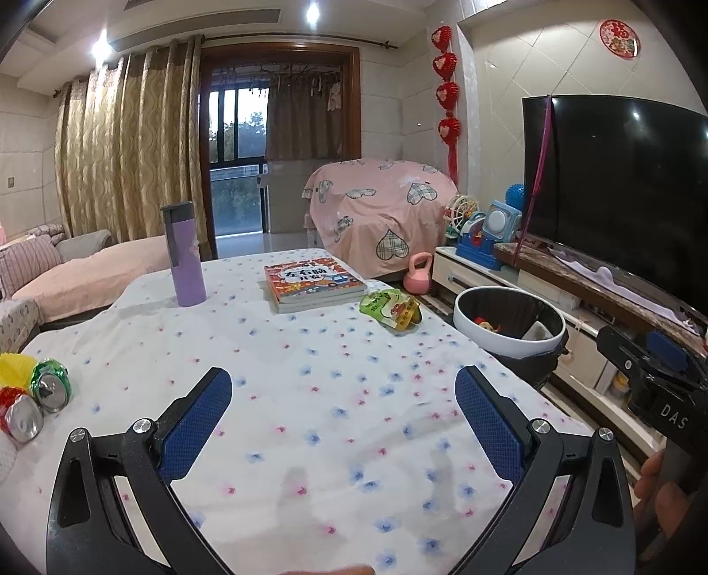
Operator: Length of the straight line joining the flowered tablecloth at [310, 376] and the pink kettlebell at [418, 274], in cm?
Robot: 146.6 cm.
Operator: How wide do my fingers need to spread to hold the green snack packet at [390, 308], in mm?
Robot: 60 mm.
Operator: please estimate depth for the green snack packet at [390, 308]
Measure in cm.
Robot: 42.5 cm.
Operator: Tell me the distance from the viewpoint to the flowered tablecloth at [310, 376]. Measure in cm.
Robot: 31.1 cm.
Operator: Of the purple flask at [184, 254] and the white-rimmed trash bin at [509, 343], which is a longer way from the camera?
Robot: The purple flask.
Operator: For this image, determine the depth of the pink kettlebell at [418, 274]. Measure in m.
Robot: 1.666 m.
